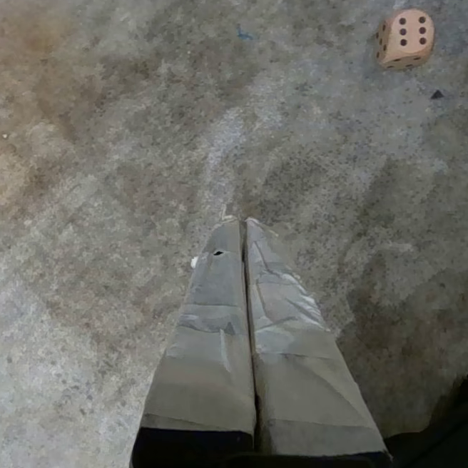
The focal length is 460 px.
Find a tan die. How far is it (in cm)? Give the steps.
Location: (407, 30)
Opposite edges: (377, 38), (433, 38)
Apparent size = 433 - 377 = 56 px
Physical size ≈ 5.9 cm
Depth = focal length · physical size / apparent size = 460 · 5.9 / 56 = 48.5 cm
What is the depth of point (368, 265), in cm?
56.8
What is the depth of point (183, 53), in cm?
56.1
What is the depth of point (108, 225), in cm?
57.3
